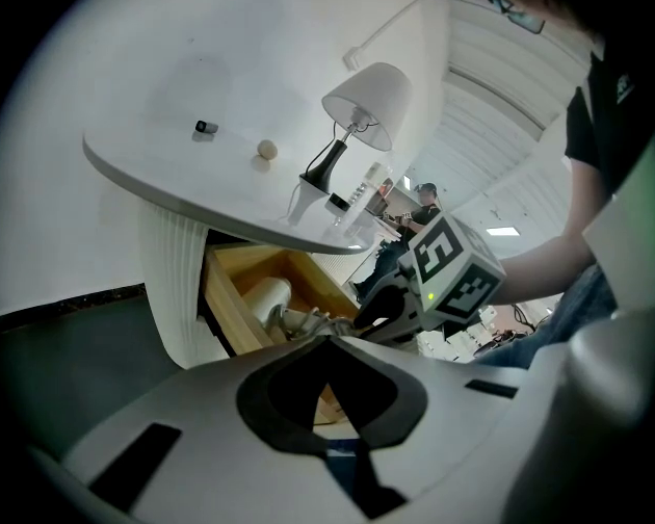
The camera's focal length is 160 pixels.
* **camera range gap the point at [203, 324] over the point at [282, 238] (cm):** 15.9
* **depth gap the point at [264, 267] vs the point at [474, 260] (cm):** 25.9
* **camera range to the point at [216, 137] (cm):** 24.9
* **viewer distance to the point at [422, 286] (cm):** 13.5
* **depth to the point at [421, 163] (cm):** 297.3
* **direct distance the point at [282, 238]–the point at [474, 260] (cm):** 13.8
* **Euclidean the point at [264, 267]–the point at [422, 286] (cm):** 32.1
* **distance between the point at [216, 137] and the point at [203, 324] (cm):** 39.9
